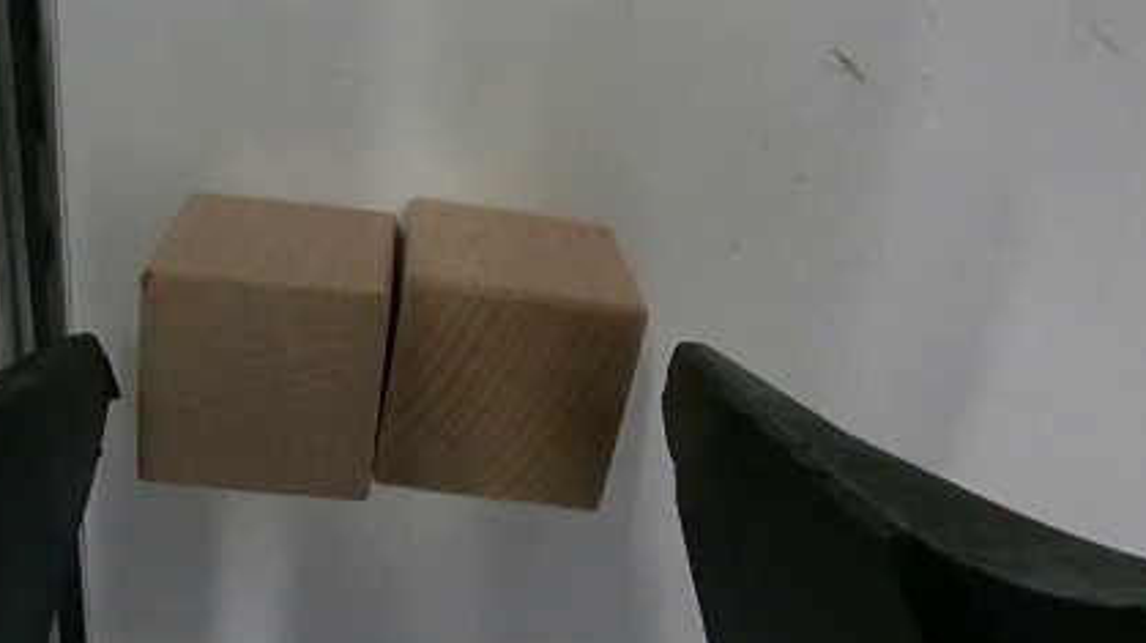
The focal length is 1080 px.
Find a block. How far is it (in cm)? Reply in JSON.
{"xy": [521, 313], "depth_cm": 13.1}
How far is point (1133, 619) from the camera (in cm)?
5.2
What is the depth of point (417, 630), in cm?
18.3
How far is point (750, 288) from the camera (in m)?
0.16
